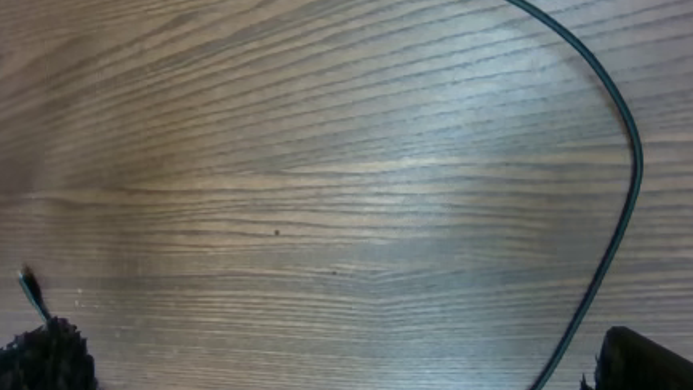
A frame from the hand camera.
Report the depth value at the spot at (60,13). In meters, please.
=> About 0.40 m.
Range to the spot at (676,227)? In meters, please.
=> About 0.29 m.
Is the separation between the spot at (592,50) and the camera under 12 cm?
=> Nope.
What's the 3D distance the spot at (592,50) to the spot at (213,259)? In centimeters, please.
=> About 29 cm.
